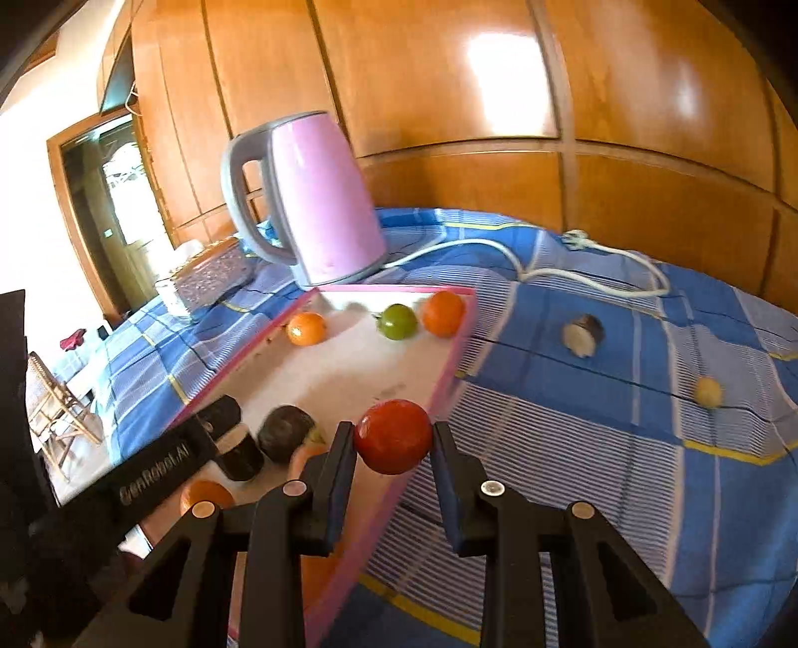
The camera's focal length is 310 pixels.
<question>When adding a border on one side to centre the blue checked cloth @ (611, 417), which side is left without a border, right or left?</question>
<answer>left</answer>
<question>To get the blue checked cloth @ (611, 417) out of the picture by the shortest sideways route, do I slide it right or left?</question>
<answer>right</answer>
